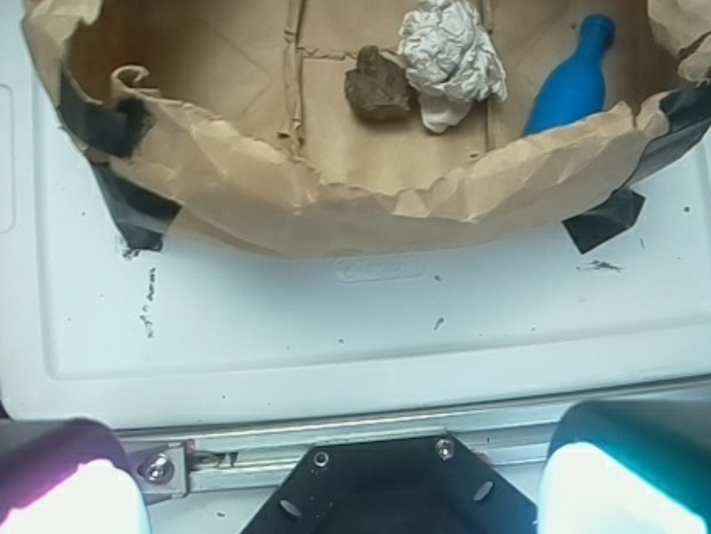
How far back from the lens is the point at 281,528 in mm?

248

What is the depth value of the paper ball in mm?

255

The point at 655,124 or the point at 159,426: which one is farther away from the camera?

point at 159,426

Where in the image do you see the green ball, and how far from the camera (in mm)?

no green ball in this image

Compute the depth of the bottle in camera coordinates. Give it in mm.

278

